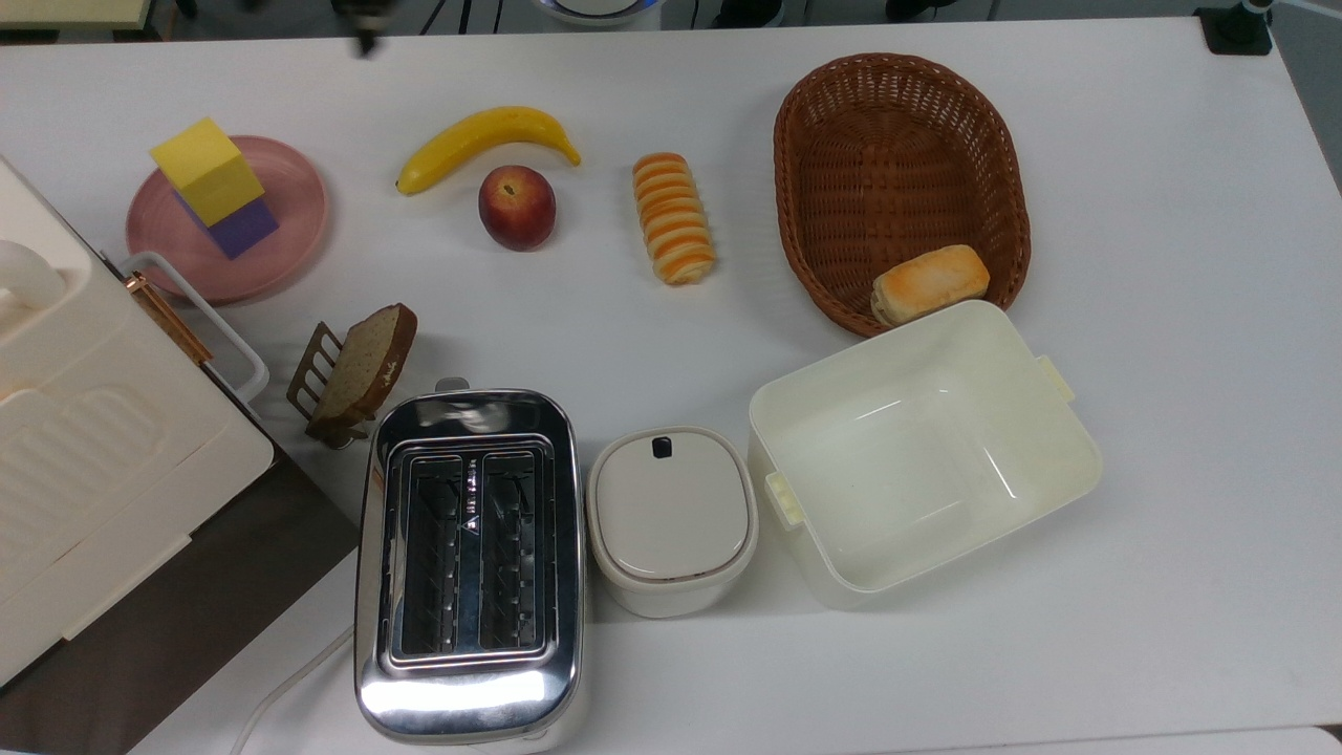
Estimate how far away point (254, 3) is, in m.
0.641
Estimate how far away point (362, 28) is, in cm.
60.8
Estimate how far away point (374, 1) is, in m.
0.577
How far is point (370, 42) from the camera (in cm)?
61.4
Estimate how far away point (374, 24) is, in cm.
60.9
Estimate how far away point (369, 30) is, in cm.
60.7
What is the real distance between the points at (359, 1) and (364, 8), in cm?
0.6
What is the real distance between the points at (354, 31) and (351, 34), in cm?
0.4
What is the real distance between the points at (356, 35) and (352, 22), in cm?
1.0
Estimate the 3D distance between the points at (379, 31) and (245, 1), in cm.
10.1
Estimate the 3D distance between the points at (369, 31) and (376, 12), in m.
0.029
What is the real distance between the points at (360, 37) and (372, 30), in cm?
1.0
